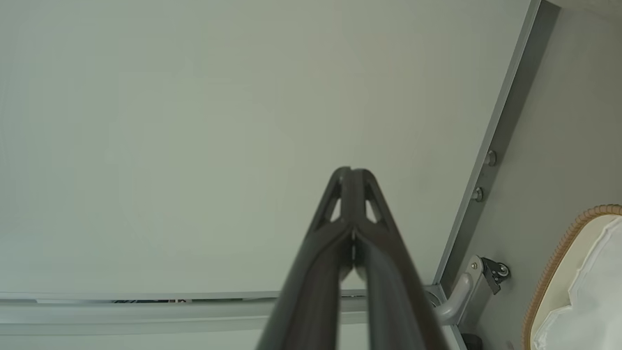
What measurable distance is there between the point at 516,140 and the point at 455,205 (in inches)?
7.90

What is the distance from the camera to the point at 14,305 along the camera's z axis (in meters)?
0.812

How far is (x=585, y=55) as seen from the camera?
0.512 meters

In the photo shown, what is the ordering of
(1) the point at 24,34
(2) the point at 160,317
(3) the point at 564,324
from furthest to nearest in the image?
(2) the point at 160,317 → (1) the point at 24,34 → (3) the point at 564,324

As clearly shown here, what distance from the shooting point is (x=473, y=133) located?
26.96 inches

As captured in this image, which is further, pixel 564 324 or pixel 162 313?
pixel 162 313

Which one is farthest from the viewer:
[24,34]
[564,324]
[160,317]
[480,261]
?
[160,317]

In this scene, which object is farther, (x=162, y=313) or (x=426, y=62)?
(x=162, y=313)

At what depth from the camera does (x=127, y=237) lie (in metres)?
0.791

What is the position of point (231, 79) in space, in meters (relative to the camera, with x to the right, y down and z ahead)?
(-0.141, -0.170, 0.611)

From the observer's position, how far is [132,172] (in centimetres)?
69.8

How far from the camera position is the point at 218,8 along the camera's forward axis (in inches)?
21.50

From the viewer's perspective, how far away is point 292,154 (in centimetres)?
69.9

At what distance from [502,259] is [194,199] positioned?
27.02 inches

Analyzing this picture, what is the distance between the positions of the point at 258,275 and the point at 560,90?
2.534ft

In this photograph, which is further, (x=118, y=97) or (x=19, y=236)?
(x=19, y=236)

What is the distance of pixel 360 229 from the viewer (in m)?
0.080

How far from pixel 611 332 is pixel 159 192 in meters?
0.782

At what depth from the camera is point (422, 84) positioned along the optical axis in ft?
2.046

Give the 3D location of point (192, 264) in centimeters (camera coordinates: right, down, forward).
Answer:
(-27.6, 21.1, 85.0)

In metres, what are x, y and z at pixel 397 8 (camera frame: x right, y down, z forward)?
(0.146, -0.282, 0.549)

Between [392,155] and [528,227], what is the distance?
309 mm

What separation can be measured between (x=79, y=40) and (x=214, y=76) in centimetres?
21.4
